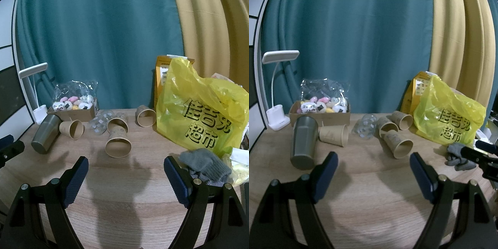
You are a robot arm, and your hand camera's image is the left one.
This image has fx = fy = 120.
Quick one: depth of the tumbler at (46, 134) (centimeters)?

35.9

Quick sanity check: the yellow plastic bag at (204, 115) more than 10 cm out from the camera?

yes

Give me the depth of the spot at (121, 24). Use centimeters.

35.5

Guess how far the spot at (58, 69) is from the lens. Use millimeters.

486

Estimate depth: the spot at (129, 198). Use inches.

8.9

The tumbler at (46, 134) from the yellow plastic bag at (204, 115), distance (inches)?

20.5

